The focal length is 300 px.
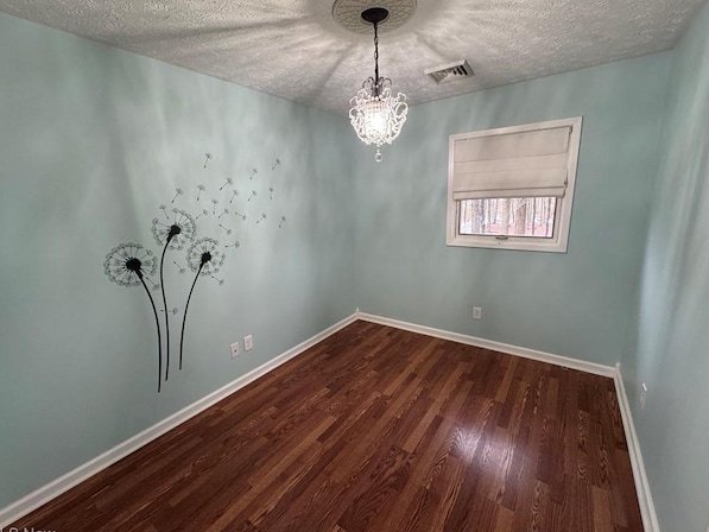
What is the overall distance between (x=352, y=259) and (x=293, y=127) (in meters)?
1.61

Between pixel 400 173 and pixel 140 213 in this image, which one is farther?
pixel 400 173

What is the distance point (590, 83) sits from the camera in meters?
2.18

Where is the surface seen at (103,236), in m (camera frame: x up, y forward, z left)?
(0.16, 1.72, 1.41)

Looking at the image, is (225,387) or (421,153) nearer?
(225,387)

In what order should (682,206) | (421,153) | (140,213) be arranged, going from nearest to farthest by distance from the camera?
1. (682,206)
2. (140,213)
3. (421,153)

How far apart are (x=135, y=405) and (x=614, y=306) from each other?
352cm

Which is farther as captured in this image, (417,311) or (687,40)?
(417,311)

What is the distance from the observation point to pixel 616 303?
2303 millimetres

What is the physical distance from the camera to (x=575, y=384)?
2.35m

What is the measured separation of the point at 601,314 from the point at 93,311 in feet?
11.6

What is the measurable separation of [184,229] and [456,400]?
232 centimetres

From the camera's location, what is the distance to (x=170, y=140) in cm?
195

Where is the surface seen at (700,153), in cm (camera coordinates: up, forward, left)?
(50, 129, -154)

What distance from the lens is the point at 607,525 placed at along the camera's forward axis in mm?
1345

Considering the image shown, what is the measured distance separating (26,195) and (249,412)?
5.86 ft

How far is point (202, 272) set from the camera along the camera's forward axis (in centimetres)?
219

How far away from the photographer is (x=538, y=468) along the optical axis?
1.65m

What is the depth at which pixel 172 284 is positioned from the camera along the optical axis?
2039 mm

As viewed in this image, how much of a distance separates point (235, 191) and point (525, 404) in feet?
8.89

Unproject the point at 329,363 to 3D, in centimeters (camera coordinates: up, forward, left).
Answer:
(-92, 282, 23)

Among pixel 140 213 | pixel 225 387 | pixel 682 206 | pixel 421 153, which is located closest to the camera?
pixel 682 206

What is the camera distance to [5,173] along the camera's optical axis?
1.40 meters
